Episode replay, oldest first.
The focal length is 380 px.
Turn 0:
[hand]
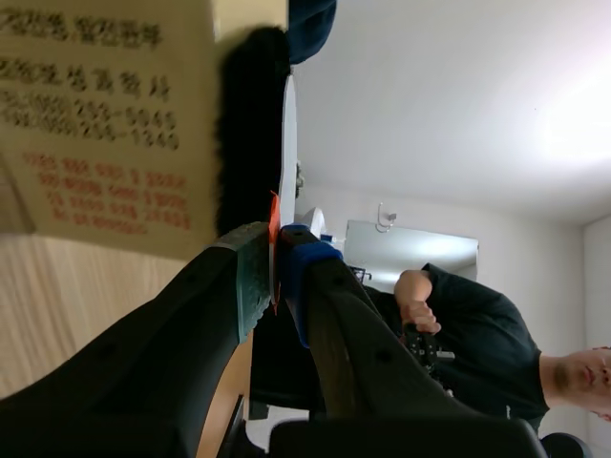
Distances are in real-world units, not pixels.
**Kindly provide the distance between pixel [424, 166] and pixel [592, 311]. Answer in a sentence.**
It's about 1.34 meters.

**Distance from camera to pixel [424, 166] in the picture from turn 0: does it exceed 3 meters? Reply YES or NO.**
NO

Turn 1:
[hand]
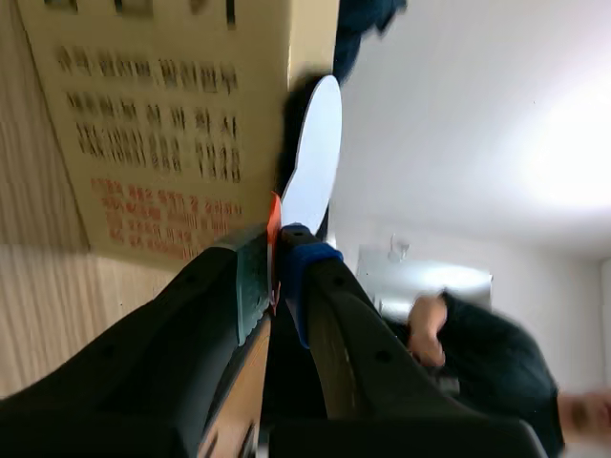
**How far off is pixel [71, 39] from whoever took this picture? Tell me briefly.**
Around 0.13 meters.

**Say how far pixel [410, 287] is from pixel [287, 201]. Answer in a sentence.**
It's about 2.60 meters.

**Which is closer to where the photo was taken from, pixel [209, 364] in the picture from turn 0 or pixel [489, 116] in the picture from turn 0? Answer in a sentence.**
The closer one is pixel [209, 364] in the picture from turn 0.

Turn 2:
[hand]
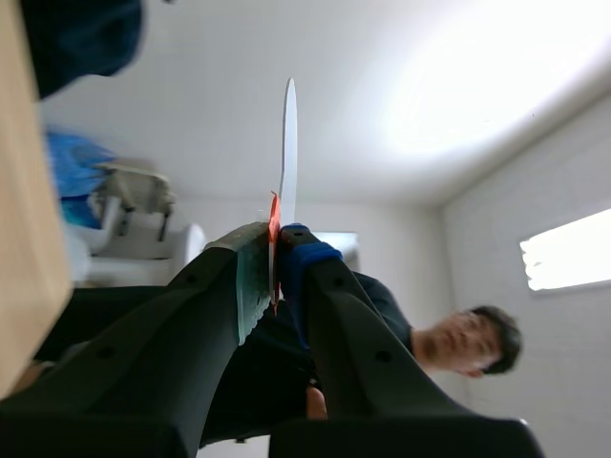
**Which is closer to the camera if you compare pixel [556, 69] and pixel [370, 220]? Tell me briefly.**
Pixel [556, 69].

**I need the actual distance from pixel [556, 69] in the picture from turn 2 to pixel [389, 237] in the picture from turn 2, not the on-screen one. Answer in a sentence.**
The distance is about 1.53 meters.

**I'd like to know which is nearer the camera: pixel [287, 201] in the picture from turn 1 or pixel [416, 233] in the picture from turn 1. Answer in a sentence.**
Pixel [287, 201] in the picture from turn 1 is the nearer one.

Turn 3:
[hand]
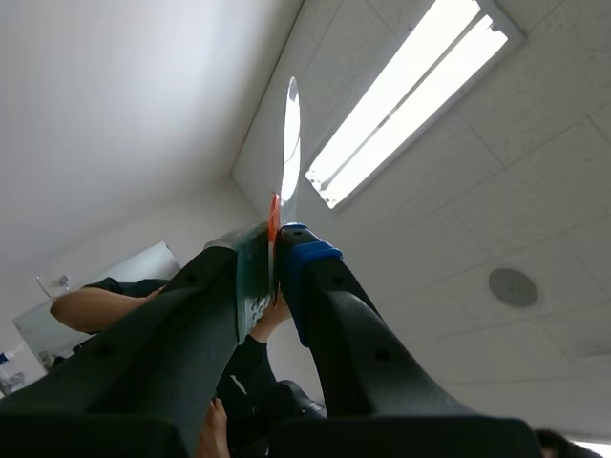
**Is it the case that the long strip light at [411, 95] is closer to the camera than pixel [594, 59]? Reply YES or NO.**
NO

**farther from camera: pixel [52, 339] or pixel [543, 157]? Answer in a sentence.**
My answer is pixel [52, 339].

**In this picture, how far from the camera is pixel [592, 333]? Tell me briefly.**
Roughly 1.28 meters from the viewpoint.

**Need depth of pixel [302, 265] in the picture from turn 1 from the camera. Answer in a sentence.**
That's 0.10 meters.

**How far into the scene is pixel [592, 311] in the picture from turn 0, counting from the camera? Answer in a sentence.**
That's 2.19 meters.

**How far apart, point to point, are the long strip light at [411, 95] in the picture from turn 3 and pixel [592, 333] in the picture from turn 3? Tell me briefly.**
1.03 meters or so.

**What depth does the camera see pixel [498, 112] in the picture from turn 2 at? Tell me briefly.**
About 1.55 meters from the camera.

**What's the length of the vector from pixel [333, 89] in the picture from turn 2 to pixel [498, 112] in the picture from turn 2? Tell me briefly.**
Best guess: 0.71 meters.

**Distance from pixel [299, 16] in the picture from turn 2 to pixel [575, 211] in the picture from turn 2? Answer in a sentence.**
I get 1.32 meters.

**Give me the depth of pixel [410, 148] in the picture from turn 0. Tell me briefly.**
1.91 meters.

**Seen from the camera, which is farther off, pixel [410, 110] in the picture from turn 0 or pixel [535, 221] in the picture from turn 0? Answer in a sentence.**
My answer is pixel [535, 221] in the picture from turn 0.

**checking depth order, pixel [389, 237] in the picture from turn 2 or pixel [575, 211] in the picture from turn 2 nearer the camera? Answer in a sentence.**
That would be pixel [575, 211] in the picture from turn 2.

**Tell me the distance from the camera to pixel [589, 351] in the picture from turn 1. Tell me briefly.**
2.24 meters or so.

